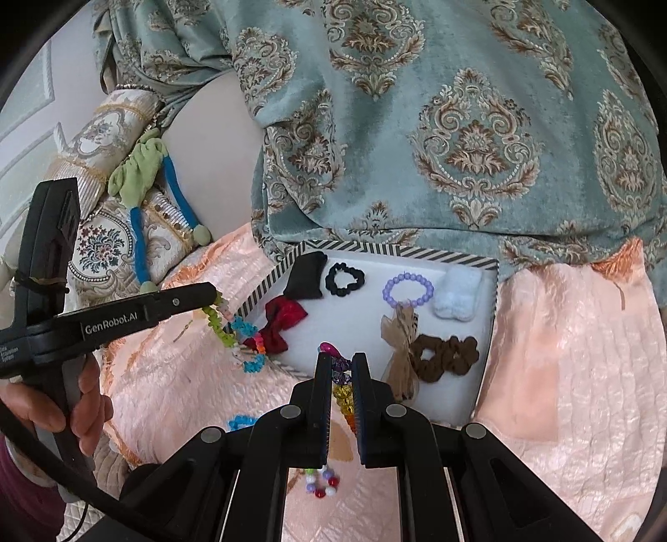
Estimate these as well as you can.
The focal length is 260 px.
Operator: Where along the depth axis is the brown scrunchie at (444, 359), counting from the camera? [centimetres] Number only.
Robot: 23.4
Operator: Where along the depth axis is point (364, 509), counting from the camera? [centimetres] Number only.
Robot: 16.5
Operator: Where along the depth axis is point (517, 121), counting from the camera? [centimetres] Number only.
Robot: 24.2
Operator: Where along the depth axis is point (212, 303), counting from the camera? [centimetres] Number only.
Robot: 18.9
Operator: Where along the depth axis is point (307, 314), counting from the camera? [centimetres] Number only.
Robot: 36.9
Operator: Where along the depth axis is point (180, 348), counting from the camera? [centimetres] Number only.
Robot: 40.2
